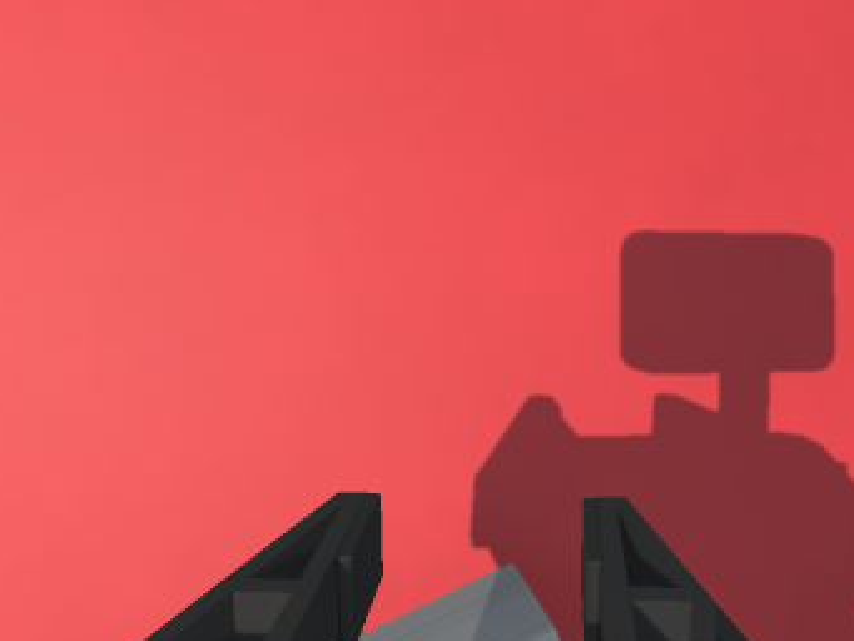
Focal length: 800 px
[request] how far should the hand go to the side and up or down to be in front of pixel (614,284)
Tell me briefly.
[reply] Shift 0.028 m to the right and 0.007 m up.
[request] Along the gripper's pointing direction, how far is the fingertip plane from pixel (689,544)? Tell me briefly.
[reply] 0.122 m from the fingertips.
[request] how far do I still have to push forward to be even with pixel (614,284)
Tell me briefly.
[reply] Approx. 0.137 m.
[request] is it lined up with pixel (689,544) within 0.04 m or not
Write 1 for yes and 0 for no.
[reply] 0
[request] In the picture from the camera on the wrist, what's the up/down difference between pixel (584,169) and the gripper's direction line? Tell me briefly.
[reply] It's 0.042 m up.
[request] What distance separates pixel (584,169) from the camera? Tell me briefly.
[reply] The depth is 0.247 m.
